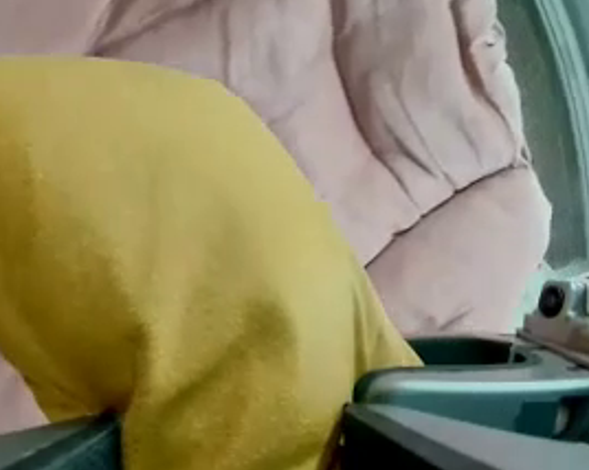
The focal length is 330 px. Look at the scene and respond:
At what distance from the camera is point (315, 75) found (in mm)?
313

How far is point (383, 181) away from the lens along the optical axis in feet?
1.305

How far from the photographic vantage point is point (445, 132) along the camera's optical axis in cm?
37.5

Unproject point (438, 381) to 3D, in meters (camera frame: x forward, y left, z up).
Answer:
(0.112, -0.053, -0.051)

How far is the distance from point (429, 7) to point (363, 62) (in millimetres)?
88

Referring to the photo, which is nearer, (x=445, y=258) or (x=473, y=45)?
(x=473, y=45)

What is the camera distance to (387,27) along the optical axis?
30.1cm

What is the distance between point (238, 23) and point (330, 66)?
118 millimetres

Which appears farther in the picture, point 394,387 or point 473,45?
point 473,45

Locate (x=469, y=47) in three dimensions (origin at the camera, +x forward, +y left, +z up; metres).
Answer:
(0.324, -0.194, 0.201)

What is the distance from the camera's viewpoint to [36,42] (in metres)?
0.132

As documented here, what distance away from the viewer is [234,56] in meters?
0.252

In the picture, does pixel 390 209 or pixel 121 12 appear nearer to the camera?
pixel 121 12

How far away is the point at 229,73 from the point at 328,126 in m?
0.127

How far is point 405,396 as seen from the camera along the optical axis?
110 millimetres

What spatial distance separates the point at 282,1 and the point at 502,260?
0.390 m

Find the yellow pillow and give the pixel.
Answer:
[163, 315]

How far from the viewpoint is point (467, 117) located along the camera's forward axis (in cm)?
37.0
